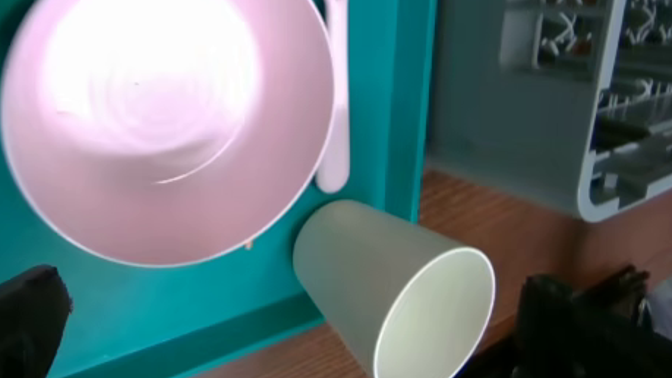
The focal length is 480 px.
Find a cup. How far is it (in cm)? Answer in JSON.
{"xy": [400, 284], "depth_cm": 19.5}
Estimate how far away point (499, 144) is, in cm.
24.8
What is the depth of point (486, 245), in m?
0.376
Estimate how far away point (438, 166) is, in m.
0.295
